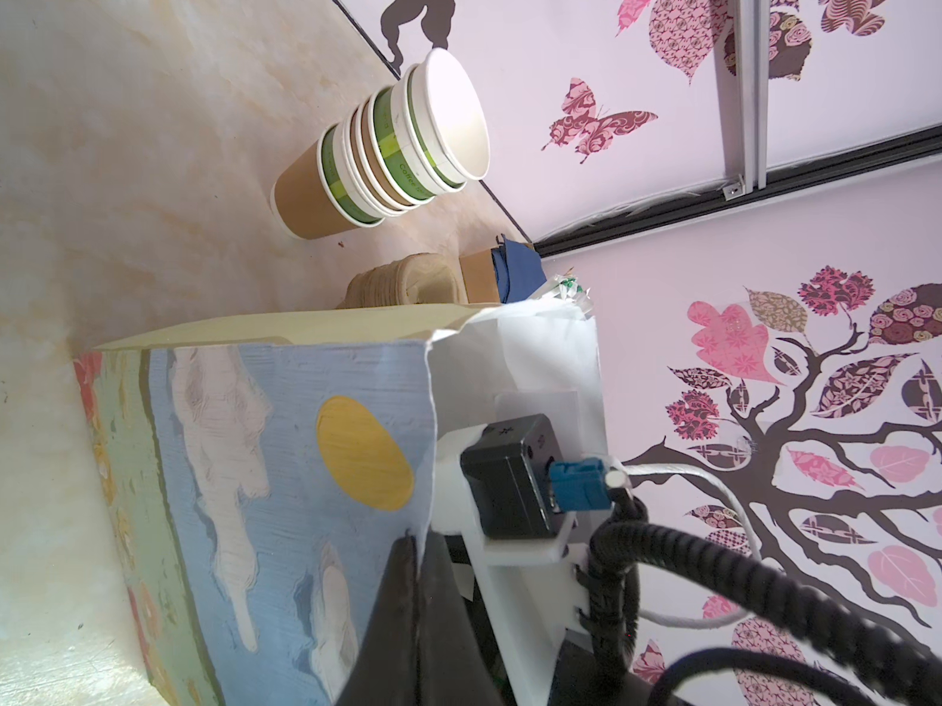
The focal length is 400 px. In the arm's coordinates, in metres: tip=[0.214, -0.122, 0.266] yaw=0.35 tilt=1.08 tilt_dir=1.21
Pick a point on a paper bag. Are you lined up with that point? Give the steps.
Paper bag: pixel (268, 455)
Spot straight below the gripper: (335, 548)
Offset right in the picture ~ -0.012 m
Offset up in the picture ~ 0.023 m
Picture right, in the arm's axes = (cos(yaw), sin(yaw)) = (cos(0.35), sin(0.35)) = (0.939, 0.343)
Picture up, in the arm's axes = (-sin(yaw), cos(yaw)) = (-0.343, 0.939)
Move = offset right * picture right + offset up * picture up = -0.012 * (0.939, 0.343) + 0.023 * (-0.343, 0.939) = (-0.019, 0.017) m
Goal = tip + move = (0.214, -0.122) + (-0.019, 0.017) = (0.195, -0.105) m
Distance to move = sqrt((-0.019)**2 + 0.017**2) = 0.025 m
Lined up (within 0.02 m)? 0.025 >= 0.02, so no
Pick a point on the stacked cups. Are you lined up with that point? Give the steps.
Stacked cups: pixel (394, 148)
Spot straight below the gripper: (335, 548)
Offset right in the picture ~ 0.100 m
Offset up in the picture ~ 0.220 m
Picture right, in the arm's axes = (cos(yaw), sin(yaw)) = (cos(0.35), sin(0.35)) = (0.939, 0.343)
Picture up, in the arm's axes = (-sin(yaw), cos(yaw)) = (-0.343, 0.939)
Move = offset right * picture right + offset up * picture up = 0.100 * (0.939, 0.343) + 0.220 * (-0.343, 0.939) = (0.018, 0.241) m
Goal = tip + move = (0.214, -0.122) + (0.018, 0.241) = (0.232, 0.119) m
Distance to move = sqrt(0.018**2 + 0.241**2) = 0.242 m
Lined up (within 0.02 m)? 0.242 >= 0.02, so no
